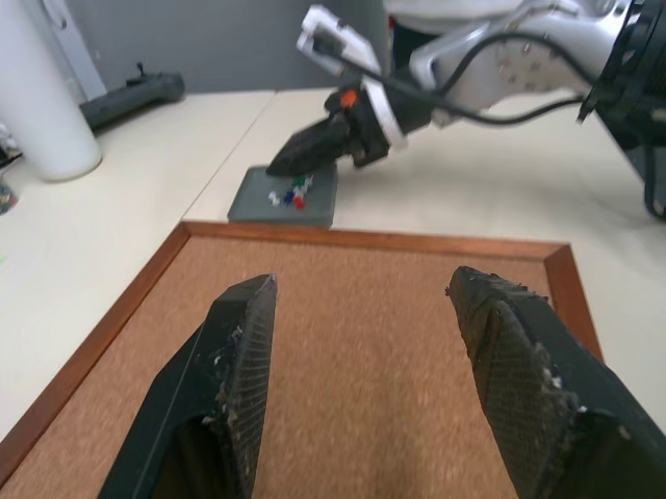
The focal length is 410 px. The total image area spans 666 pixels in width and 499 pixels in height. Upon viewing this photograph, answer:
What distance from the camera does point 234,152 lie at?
475mm

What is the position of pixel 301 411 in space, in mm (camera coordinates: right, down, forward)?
(-16, 79, 204)

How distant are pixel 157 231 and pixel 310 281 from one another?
0.573 ft

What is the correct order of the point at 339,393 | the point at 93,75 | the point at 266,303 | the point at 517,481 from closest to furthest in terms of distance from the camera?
the point at 517,481 < the point at 266,303 < the point at 339,393 < the point at 93,75

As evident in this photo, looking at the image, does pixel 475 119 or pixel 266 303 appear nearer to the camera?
pixel 266 303

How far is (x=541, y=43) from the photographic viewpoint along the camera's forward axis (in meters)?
0.245

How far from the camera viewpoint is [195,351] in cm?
6.8

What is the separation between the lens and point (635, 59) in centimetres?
22.7

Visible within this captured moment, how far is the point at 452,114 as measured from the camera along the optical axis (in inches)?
11.42

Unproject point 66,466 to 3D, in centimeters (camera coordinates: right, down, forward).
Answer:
(-12.8, 10.3, 19.5)

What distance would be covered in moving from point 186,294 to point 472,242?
198 millimetres

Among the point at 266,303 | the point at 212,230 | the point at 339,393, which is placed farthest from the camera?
the point at 212,230

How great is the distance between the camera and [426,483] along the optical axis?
17.3 cm

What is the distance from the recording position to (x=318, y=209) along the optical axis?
348 mm

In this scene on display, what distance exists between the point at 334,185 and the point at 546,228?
0.177 metres

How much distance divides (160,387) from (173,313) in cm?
21.6

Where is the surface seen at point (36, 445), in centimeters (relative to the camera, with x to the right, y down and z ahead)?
(-14.9, 9.8, 20.5)

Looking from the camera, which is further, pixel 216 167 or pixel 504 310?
pixel 216 167

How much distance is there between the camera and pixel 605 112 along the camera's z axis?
0.254 meters

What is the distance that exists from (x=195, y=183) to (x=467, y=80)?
284mm

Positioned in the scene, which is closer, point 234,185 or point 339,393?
point 339,393

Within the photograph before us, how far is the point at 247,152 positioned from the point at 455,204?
25.0 cm

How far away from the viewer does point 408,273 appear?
0.882 ft
